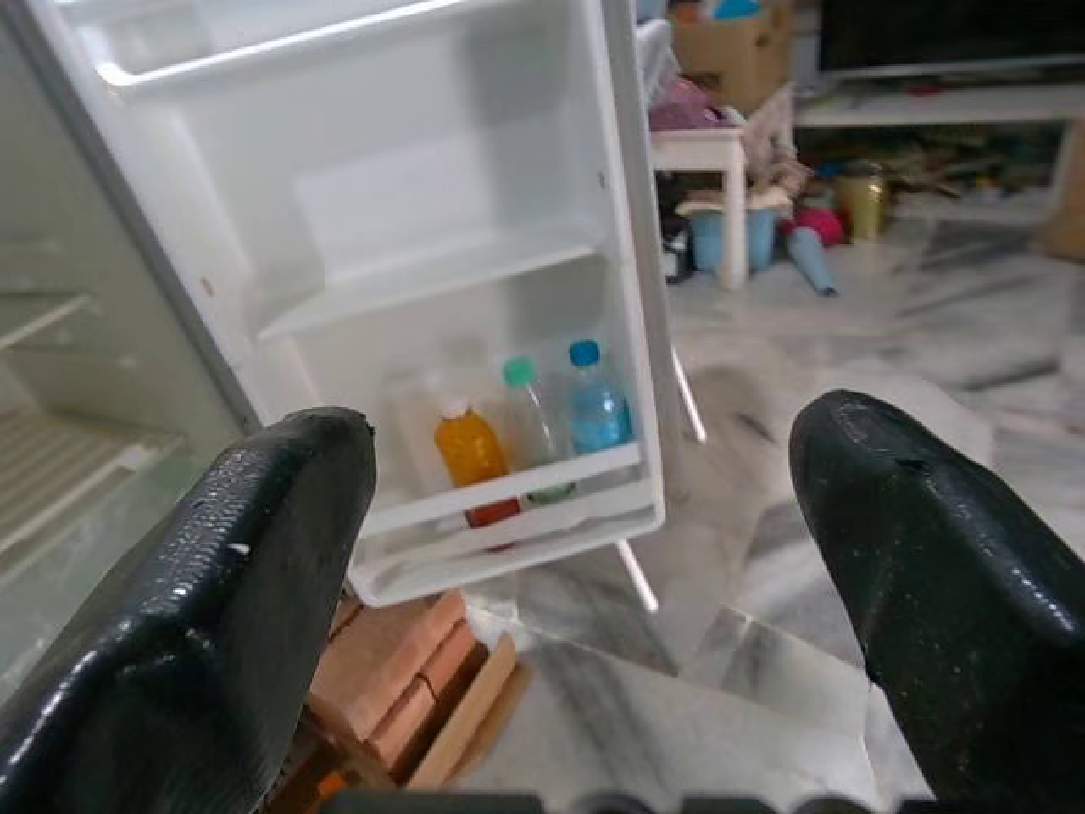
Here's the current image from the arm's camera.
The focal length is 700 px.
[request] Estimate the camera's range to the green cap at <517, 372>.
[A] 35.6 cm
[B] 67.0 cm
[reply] B
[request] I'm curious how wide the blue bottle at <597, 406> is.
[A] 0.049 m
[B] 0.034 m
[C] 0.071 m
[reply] A
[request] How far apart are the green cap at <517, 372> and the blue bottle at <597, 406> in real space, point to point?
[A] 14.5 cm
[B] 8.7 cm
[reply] B
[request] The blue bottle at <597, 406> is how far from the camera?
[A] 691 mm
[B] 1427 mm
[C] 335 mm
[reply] A
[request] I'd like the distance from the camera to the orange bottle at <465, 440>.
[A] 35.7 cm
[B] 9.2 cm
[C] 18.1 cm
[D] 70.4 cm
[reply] D
